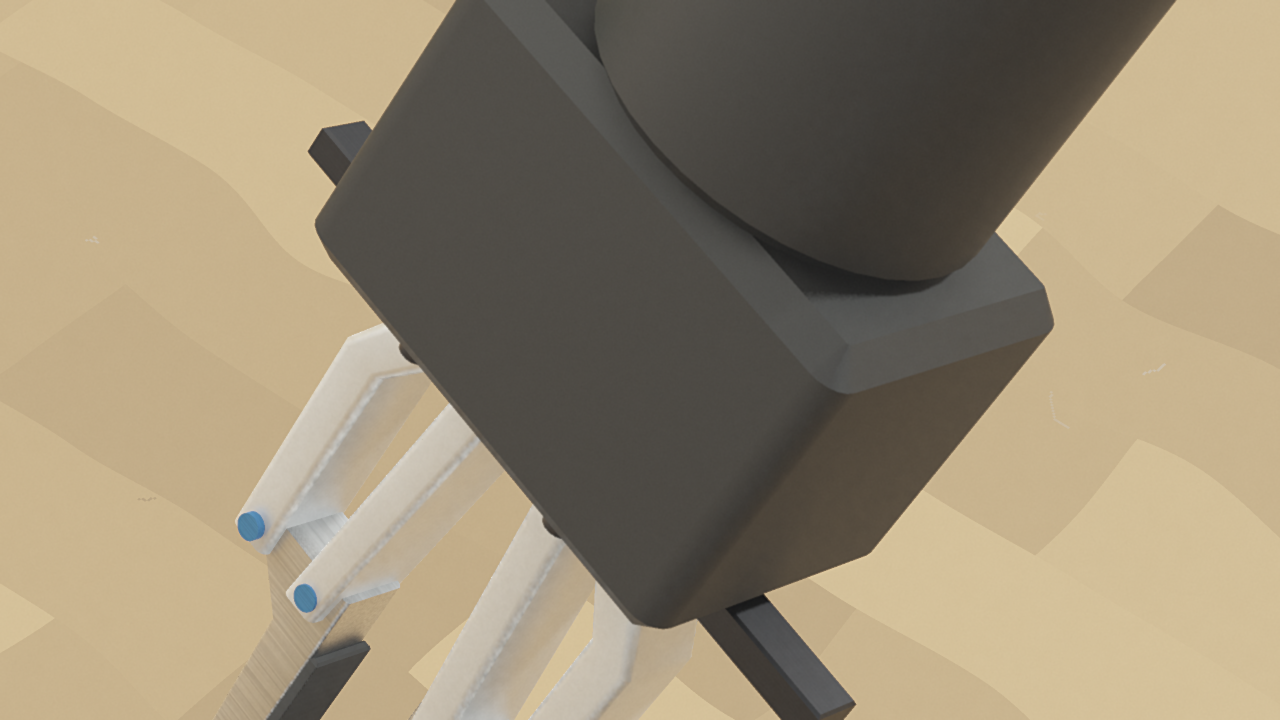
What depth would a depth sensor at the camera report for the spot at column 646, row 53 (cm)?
49.9 centimetres

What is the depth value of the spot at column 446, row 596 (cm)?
97.5 centimetres

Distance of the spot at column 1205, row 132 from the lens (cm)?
109.1 centimetres

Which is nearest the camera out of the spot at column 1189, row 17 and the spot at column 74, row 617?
the spot at column 74, row 617

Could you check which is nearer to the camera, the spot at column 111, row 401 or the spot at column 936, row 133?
the spot at column 936, row 133

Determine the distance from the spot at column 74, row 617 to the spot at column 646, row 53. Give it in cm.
50.4 centimetres

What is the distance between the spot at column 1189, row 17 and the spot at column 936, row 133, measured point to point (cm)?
65.2 centimetres

